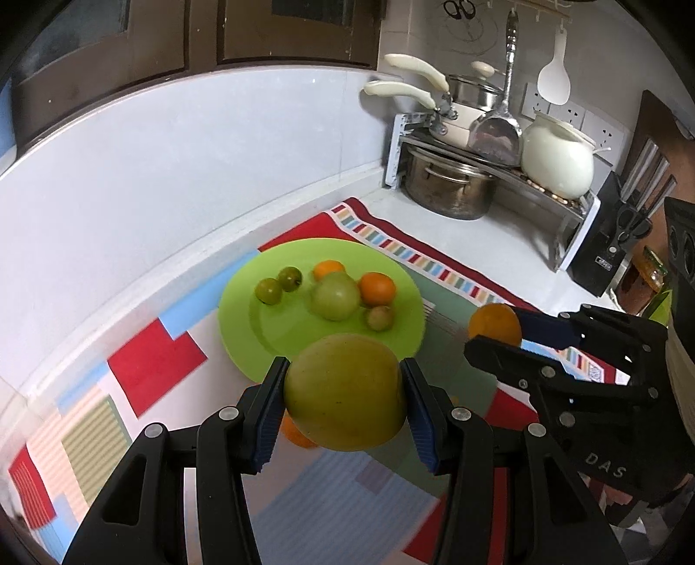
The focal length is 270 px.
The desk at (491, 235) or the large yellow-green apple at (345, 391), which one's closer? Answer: large yellow-green apple
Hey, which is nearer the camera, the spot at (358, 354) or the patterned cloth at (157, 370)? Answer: spot at (358, 354)
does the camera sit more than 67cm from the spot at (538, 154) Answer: no
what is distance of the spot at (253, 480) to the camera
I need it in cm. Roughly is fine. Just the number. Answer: 17
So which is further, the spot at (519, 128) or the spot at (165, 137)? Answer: spot at (519, 128)
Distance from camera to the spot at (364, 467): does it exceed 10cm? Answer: yes
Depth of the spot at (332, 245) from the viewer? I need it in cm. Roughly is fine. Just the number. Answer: 35
